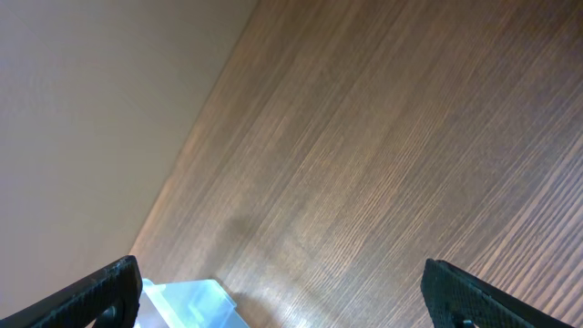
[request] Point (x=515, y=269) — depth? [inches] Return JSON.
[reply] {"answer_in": 12.3}
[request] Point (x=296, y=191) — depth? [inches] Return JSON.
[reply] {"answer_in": 17.7}
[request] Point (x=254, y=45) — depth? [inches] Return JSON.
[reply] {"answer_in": 21.2}
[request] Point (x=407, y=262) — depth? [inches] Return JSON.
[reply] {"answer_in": 14.3}
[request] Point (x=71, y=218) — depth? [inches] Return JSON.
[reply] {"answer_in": 20.0}
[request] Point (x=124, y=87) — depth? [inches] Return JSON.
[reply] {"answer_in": 18.4}
